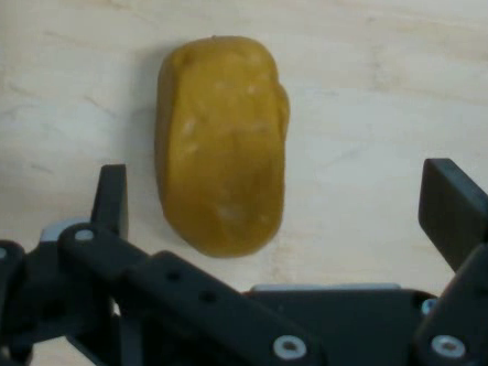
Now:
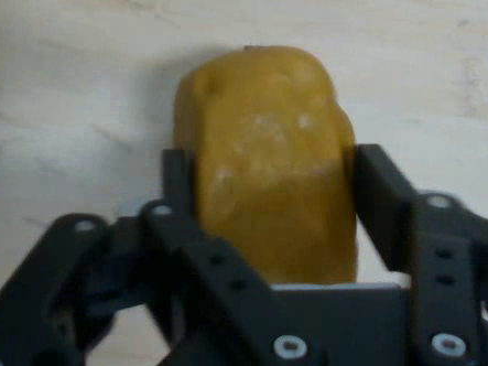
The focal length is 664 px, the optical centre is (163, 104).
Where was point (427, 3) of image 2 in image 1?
[342, 5]
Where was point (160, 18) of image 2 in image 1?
[135, 15]
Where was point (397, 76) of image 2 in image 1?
[319, 60]
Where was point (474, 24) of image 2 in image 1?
[379, 21]
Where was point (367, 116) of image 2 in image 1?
[296, 90]
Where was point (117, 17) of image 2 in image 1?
[102, 15]
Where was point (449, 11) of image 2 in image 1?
[360, 11]
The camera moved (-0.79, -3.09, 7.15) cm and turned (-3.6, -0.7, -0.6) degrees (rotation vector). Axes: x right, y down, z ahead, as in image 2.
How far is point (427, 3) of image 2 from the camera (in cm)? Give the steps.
In image 1: (342, 5)
Lens distortion: small
With the camera's turn undone = (342, 5) rotated by (3.6, 0.7, 0.6) degrees = (354, -37)
Disparity in x = 354 − 427 = -73 px
Pixels from centre = 354 − 163 = 191 px
Depth = (focal length × move right − pixels from centre × move ahead) ÷ disparity = (664 × (-0.79) − 191 × 7.15) ÷ (-73) = (-524.56 − 1365.65) ÷ (-73) = -1890.21 ÷ (-73) = 25.9 cm
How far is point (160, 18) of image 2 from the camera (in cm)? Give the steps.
In image 1: (135, 15)
Lens distortion: small
With the camera's turn undone = (135, 15) rotated by (3.6, 0.7, 0.6) degrees = (144, -28)
Disparity in y = -28 − 18 = -46 px
Pixels from centre = -28 − 104 = -132 px
Depth = (focal length × move down − pixels from centre × move ahead) ÷ disparity = (664 × (-3.09) − (-132) × 7.15) ÷ (-46) = (-2051.76 − (-943.8)) ÷ (-46) = -1107.96 ÷ (-46) = 24.1 cm
